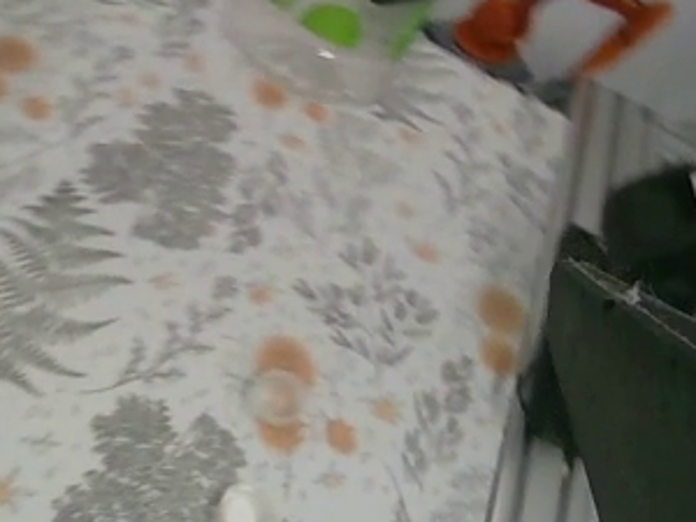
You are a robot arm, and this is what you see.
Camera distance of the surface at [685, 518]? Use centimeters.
I'd estimate 10.8 centimeters.

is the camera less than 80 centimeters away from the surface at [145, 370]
Yep

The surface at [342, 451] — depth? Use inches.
Depth: 22.2 inches.

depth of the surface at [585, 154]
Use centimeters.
Looks like 82.3 centimeters.

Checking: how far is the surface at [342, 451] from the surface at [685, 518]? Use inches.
It comes to 18.3 inches.

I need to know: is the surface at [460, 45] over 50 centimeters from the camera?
Yep

